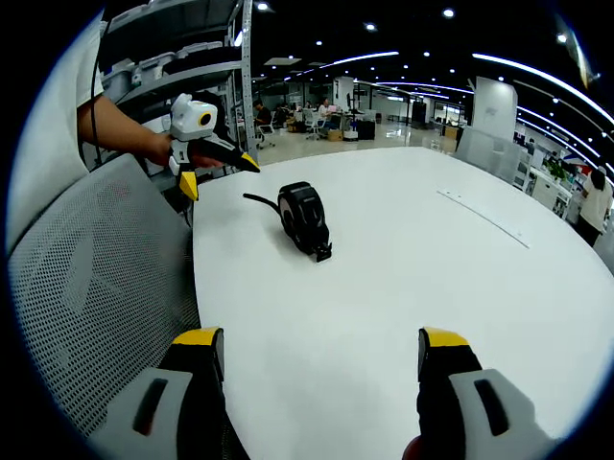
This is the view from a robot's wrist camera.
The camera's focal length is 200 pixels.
Find the distance between the tape measure near x=304, y=218 and the camera.
A: 38.0 centimetres B: 18.3 centimetres C: 12.7 centimetres D: 26.3 centimetres
Answer: D
What's the z-distance of the point at x=265, y=127 from the camera?
A: 445.1 centimetres B: 104.7 centimetres C: 50.8 centimetres D: 215.8 centimetres
Answer: A
How much distance separates the camera from the point at x=473, y=284?
A: 117.5 centimetres B: 22.3 centimetres C: 38.8 centimetres D: 67.5 centimetres
Answer: B
How far back from the lens is the point at x=255, y=91?
A: 509.9 centimetres B: 294.8 centimetres C: 170.5 centimetres
Answer: A
How far are the point at x=214, y=255 and the tape measure near x=304, y=218 from each other?
A: 147.8 centimetres B: 69.9 centimetres C: 15.6 centimetres D: 33.0 centimetres
Answer: C
Tell me how far into the scene the point at x=424, y=153 sits, measured from the camera.
A: 85.2 centimetres B: 183.3 centimetres
Answer: A
Do you think the point at x=214, y=255 or the point at x=447, y=325 is closer to the camera?
A: the point at x=214, y=255 B: the point at x=447, y=325
Answer: B
